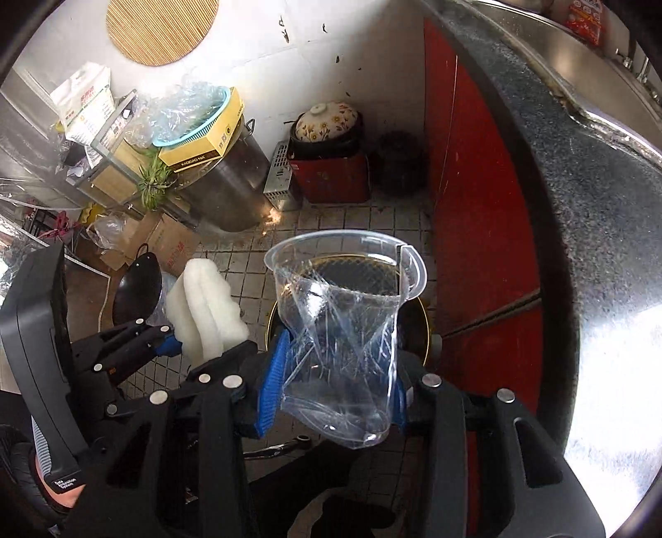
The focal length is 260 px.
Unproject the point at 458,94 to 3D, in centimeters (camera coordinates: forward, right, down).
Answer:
(32.3, 21.8, -30.6)

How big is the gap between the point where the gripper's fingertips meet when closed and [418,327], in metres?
0.26

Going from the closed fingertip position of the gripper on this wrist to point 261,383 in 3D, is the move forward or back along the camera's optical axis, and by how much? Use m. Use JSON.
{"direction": "back", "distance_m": 0.054}

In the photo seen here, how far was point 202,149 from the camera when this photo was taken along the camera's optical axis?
0.67 meters

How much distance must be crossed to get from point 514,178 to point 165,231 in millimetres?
1186

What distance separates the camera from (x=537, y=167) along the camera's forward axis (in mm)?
92

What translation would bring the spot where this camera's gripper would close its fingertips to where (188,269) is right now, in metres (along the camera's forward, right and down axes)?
(0.018, -0.096, -0.038)

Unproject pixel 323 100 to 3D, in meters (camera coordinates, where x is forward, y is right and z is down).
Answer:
(0.804, -0.036, -0.646)

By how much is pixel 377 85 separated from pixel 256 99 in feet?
1.53

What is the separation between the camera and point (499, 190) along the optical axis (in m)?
0.23

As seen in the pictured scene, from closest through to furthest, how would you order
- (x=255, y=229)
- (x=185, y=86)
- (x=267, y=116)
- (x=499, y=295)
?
(x=499, y=295) → (x=185, y=86) → (x=267, y=116) → (x=255, y=229)

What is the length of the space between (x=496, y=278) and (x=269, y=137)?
1076 mm

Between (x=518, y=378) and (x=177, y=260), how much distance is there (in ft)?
4.17

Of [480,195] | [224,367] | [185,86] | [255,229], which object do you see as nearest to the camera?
[224,367]

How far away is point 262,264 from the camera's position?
1.02m

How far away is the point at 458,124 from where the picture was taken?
0.36m

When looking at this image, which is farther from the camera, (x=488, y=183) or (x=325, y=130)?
(x=325, y=130)

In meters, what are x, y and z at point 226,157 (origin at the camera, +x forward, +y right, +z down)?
(0.755, -0.363, -0.388)

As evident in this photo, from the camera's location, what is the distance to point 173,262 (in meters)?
1.02

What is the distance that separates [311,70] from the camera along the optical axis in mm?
678

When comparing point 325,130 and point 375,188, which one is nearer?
point 325,130

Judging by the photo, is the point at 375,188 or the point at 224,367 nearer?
the point at 224,367

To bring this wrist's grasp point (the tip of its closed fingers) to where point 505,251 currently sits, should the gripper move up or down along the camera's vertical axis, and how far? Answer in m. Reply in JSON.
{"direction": "up", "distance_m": 0.057}

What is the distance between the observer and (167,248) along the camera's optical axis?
97.6 cm

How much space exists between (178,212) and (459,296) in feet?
3.90

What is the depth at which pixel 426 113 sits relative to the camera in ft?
2.44

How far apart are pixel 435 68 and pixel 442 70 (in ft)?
0.36
